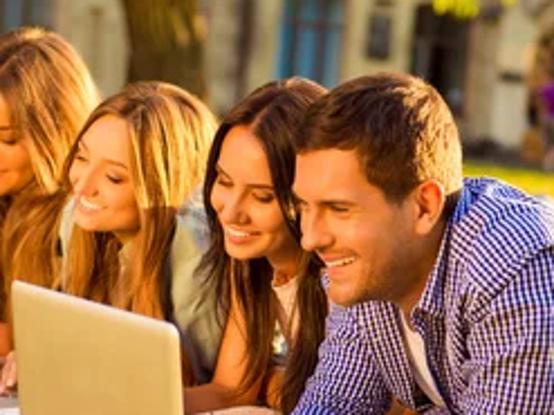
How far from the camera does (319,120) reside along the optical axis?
3838 millimetres

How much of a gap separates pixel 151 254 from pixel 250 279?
1.04 ft

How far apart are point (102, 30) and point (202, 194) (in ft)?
85.5

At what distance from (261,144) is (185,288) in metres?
0.64

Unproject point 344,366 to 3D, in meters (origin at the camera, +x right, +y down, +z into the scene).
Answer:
(0.16, 0.37, 4.24)

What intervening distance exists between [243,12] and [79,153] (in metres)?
26.7

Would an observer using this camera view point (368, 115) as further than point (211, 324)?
No

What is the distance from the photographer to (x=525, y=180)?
69.3 feet

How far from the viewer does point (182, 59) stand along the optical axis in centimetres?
1793

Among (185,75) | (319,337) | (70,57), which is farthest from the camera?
(185,75)

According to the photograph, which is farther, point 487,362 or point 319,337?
point 319,337

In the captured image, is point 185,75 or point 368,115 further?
point 185,75

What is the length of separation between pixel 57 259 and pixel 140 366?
2161 millimetres

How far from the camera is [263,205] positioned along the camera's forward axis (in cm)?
457

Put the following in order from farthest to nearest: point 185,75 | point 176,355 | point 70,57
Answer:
1. point 185,75
2. point 70,57
3. point 176,355

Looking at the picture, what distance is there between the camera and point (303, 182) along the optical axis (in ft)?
12.6

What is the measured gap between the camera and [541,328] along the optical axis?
3.73 metres

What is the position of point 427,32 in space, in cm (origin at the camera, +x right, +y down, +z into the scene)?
(278, -323, 3381)

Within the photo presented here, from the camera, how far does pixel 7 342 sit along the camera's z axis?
5.60 metres

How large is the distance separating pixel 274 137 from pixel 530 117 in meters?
30.6

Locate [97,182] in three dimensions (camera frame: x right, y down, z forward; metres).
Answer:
(-0.50, -0.07, 5.00)

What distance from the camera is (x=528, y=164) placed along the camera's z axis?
3127cm

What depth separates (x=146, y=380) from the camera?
3.39 metres
